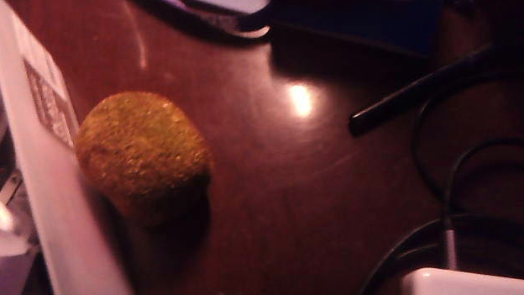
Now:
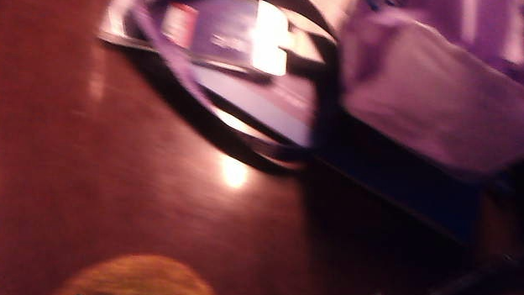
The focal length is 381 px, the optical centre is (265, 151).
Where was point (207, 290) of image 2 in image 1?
[168, 103]
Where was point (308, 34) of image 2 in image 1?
out of view
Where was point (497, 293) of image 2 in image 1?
[459, 88]
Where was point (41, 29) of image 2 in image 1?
out of view
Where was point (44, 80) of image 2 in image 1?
[69, 24]
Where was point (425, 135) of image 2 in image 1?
out of view
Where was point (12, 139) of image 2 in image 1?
[58, 65]
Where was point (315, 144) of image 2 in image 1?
[272, 11]
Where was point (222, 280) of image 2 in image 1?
[208, 119]
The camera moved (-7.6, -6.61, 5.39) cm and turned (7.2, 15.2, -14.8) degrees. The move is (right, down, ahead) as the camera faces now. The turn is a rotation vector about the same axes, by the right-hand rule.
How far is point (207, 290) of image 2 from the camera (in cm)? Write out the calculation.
In image 1: (168, 103)
Lens distortion: small
Corrected for the turn = (168, 103) rotated by (-7.2, -15.2, 14.8) degrees = (64, 109)
Disparity in y = 109 - 290 = -181 px
Pixels from centre = 109 - 151 = -42 px
Depth = (focal length * move down - pixels from centre * move ahead) / disparity = (381 * (-6.61) - (-42) * 5.39) / (-181) = (-2518.41 - (-226.38)) / (-181) = -2292.03 / (-181) = 12.7 cm
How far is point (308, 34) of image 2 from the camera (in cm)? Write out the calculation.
In image 1: out of view, so can't triangulate
Depth by eye ~ 25.4 cm
